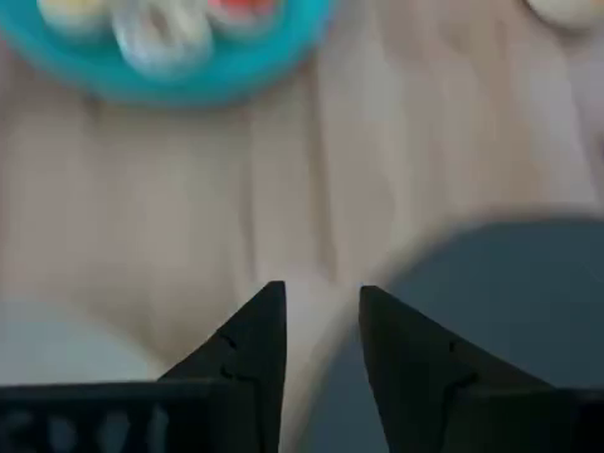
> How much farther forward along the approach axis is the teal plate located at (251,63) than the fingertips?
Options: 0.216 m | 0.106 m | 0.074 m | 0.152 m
0.152 m
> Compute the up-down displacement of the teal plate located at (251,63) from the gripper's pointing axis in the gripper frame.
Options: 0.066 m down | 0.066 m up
0.066 m up
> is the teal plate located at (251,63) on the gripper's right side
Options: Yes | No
No
